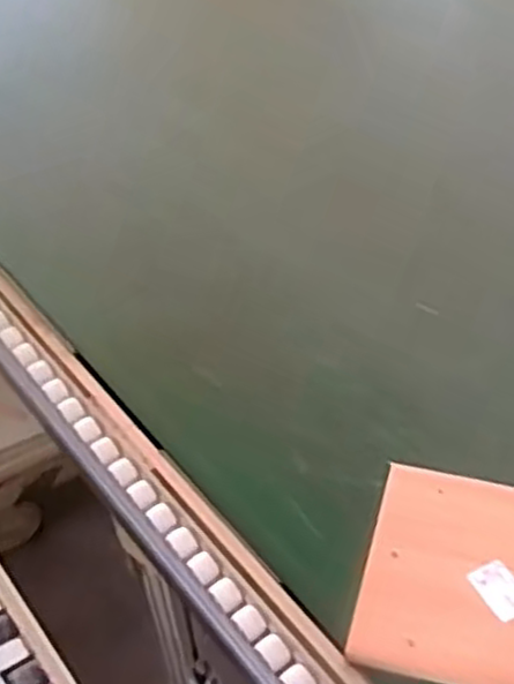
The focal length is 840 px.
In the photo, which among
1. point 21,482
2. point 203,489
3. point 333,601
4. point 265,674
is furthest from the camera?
point 21,482

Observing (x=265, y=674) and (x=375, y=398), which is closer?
(x=265, y=674)

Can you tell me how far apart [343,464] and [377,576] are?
199 millimetres

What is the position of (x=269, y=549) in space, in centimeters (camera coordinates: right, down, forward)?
(1.3, 22.3, 88.7)

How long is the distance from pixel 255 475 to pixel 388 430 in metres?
0.166

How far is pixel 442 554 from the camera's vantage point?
80.4 centimetres

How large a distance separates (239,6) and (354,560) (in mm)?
1972

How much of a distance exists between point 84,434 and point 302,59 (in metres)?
1.698

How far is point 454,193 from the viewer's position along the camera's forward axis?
139.5 centimetres

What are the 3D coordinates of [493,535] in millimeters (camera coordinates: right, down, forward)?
(237, 194, 813)

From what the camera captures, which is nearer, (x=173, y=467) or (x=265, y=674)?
(x=265, y=674)

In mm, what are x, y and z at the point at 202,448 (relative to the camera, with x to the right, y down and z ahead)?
(-62, 124, 973)

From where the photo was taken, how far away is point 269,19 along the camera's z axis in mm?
2437

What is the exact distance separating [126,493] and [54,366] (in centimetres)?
21.4

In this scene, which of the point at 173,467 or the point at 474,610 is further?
the point at 173,467

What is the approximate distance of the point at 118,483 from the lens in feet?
2.809

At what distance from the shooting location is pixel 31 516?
5.540ft

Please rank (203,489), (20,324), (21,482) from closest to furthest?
1. (203,489)
2. (20,324)
3. (21,482)

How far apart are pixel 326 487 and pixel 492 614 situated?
26.1 centimetres

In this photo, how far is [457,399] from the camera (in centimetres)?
99.1

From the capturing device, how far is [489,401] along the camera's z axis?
97.7cm

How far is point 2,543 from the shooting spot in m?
1.660

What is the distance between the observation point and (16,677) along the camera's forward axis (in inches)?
24.25
